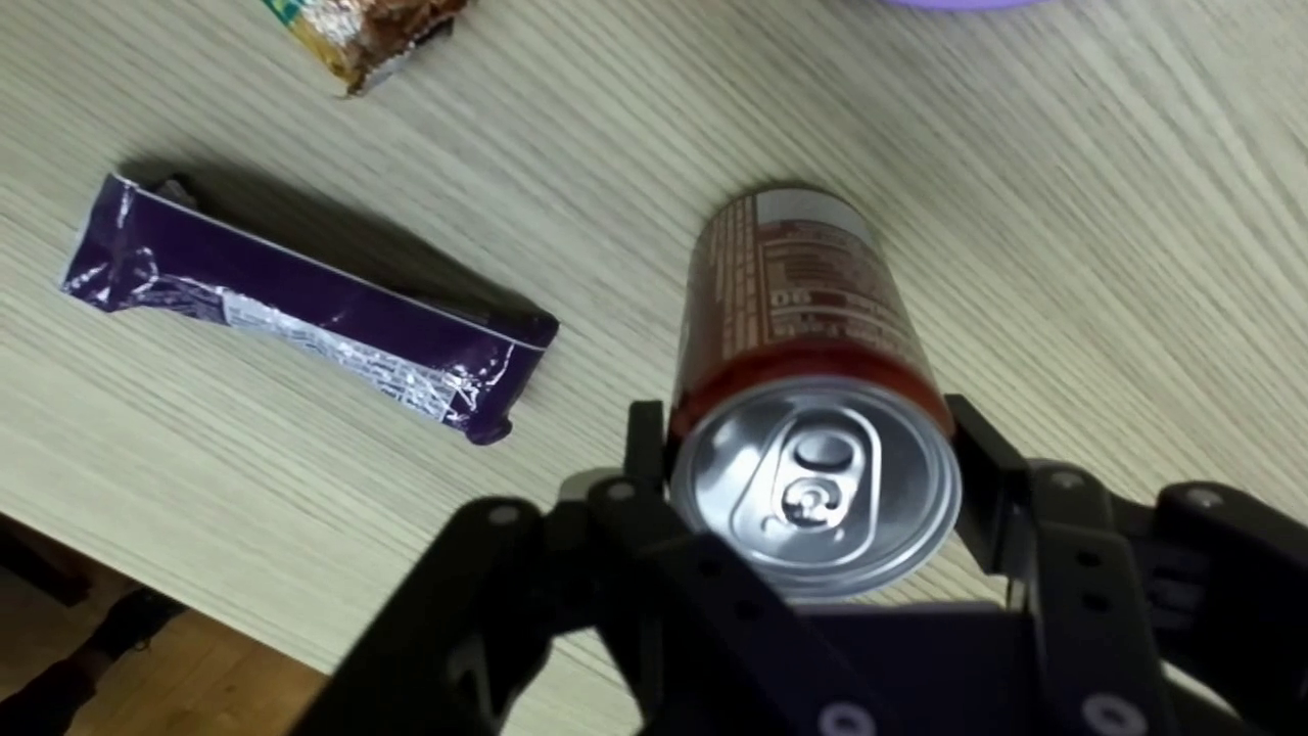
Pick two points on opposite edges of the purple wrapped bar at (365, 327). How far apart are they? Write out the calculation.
Real span ≈ 13.3 cm
Endpoints: (85, 227), (524, 384)
Span in pixels = √((524 - 85)² + (384 - 227)²) = 466 px
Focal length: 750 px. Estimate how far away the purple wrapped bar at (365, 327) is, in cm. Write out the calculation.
Distance = focal length × real span / span in pixels = 750 × 13.3 / 466 = 21.4 cm
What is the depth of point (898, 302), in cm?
16.9
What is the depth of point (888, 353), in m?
0.139
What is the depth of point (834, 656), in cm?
7.9
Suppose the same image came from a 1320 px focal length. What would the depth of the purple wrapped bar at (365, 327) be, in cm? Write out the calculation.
Distance = focal length × real span / span in pixels = 1320 × 13.3 / 466 = 37.7 cm
